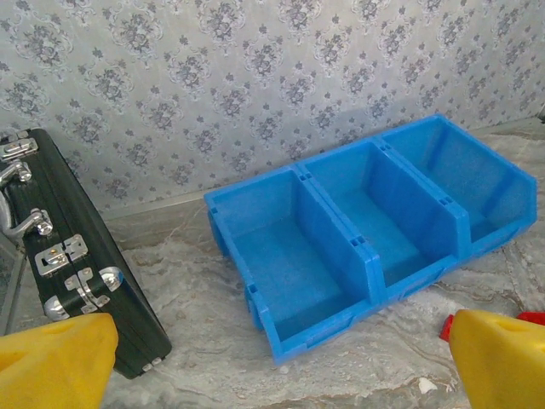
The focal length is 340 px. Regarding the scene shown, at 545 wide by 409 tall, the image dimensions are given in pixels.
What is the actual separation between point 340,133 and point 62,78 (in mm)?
481

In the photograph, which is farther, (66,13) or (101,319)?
(66,13)

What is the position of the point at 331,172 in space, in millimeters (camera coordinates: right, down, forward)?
(94, -55, 571)

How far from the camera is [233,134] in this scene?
607 millimetres

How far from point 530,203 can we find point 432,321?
24.1 cm

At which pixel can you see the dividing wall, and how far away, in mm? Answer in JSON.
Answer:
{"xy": [341, 230], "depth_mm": 442}

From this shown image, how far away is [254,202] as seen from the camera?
1.745 ft

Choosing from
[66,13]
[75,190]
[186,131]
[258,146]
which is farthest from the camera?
[258,146]

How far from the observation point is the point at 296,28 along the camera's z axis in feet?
1.658

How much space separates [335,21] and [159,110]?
1.016ft

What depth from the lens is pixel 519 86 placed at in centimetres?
73.6

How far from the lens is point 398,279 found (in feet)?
1.683

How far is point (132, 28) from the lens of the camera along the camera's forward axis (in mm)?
441

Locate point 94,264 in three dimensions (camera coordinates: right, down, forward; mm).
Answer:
(-163, 53, 296)

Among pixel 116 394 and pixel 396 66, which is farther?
pixel 396 66

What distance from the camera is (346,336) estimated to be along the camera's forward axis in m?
0.460

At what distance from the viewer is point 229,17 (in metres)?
0.466

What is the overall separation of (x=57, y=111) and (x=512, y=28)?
80.1cm
